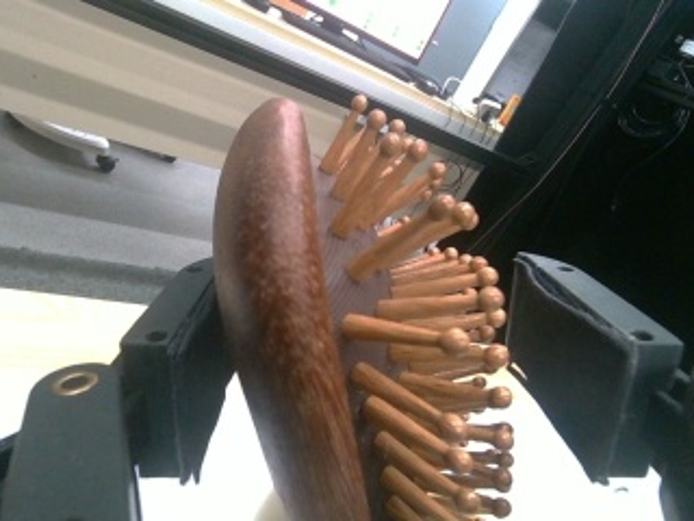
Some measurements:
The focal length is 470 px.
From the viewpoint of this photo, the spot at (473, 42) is four hundred eight centimetres away.
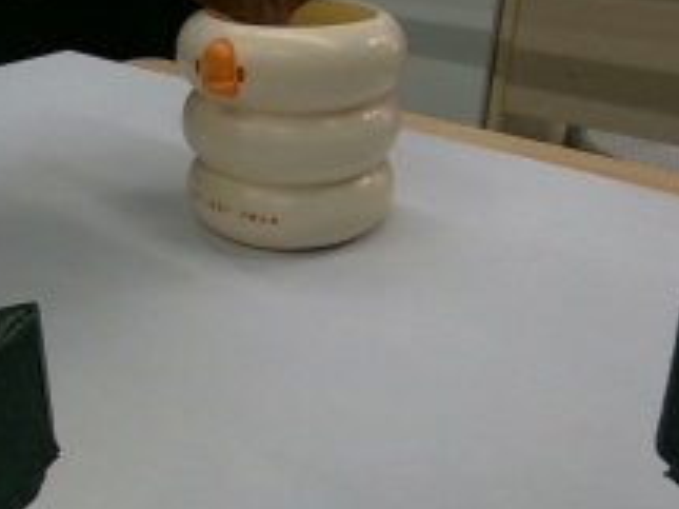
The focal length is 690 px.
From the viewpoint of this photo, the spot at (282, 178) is thirty centimetres away.
